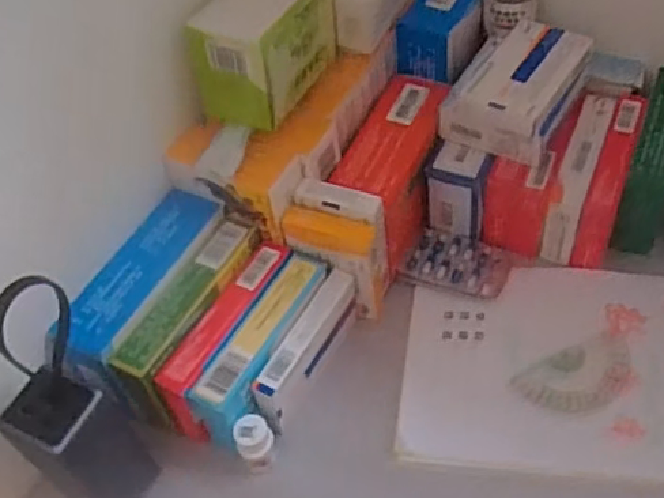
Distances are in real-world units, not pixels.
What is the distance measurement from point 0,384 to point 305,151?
26.4 centimetres

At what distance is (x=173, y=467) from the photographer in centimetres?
56.9

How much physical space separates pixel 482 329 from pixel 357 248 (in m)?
0.128

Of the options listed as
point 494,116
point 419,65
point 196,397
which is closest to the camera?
point 196,397

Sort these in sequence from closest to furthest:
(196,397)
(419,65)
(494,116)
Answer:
1. (196,397)
2. (494,116)
3. (419,65)

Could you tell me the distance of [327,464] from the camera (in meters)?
0.566

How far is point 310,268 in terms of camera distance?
1.887 ft

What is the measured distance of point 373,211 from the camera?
560 millimetres

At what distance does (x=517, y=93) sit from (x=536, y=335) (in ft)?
0.630

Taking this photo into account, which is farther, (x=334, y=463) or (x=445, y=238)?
(x=445, y=238)

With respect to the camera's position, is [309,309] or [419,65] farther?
[419,65]

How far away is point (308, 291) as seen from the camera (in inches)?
22.33

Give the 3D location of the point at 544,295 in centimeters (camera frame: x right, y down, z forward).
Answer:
(17.6, 3.9, 61.7)

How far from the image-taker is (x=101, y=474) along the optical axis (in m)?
0.561

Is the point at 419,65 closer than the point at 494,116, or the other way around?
the point at 494,116

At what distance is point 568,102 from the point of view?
0.604 m

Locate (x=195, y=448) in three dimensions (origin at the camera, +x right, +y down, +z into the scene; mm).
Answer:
(-102, 148, 568)

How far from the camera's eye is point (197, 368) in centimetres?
52.8

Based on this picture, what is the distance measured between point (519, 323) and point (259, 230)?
22.1 cm

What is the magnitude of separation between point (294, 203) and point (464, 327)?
0.172 m

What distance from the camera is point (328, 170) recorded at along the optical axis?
1.974ft

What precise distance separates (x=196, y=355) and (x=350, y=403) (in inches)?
5.00

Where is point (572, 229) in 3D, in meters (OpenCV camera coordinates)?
(0.194, -0.016, 0.603)
